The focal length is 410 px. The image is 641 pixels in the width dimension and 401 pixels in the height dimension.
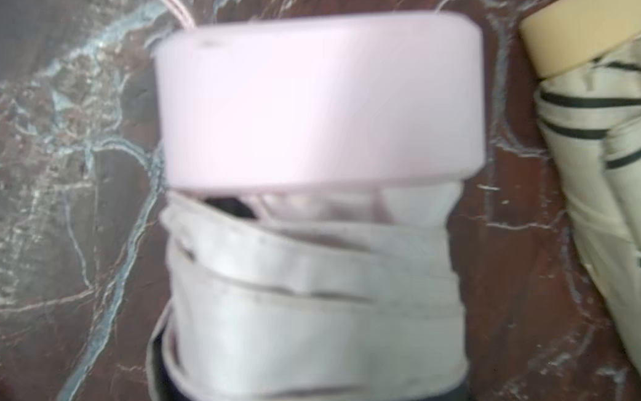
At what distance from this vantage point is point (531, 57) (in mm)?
160

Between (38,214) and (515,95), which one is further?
(515,95)

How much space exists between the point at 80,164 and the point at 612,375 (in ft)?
0.779

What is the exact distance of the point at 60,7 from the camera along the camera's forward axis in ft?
0.449

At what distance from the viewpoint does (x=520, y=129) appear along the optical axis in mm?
170

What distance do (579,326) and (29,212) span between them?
0.223 metres

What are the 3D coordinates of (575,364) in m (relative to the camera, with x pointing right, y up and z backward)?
(0.115, -0.068, -0.187)

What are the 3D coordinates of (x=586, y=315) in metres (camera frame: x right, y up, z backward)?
(0.120, -0.048, -0.185)

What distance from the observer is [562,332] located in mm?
184

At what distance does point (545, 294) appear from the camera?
18.0cm

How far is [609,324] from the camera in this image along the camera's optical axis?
7.41 inches

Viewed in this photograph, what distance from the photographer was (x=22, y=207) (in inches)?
5.63

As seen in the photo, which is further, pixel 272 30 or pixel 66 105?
pixel 66 105

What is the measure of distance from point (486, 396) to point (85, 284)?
0.537ft

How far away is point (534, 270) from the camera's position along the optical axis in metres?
0.178

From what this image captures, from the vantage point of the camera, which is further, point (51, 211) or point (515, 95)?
point (515, 95)
